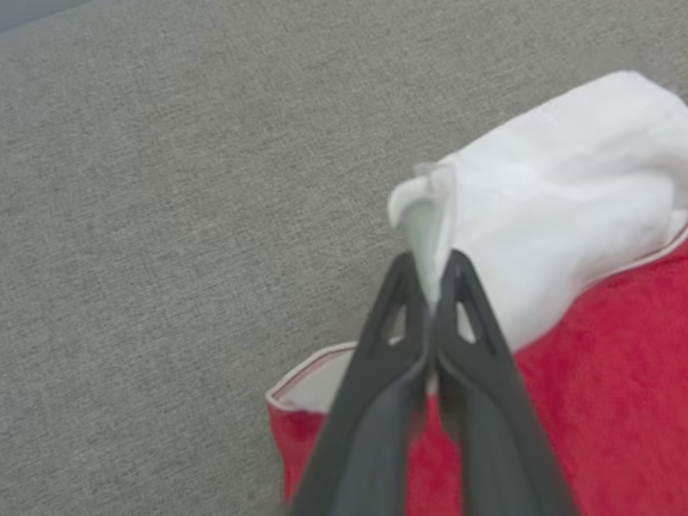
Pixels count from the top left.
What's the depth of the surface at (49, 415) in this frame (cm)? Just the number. 21.7
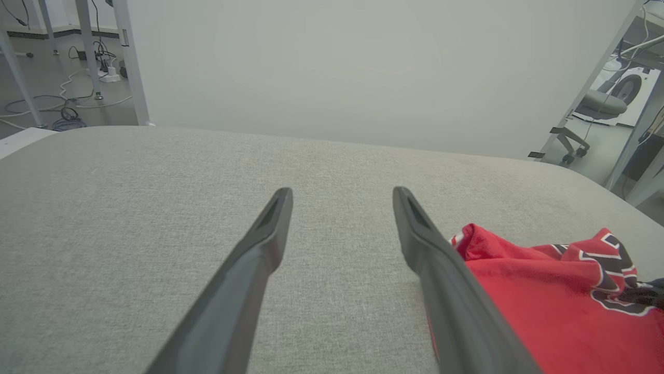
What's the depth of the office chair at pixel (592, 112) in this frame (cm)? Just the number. 148.0
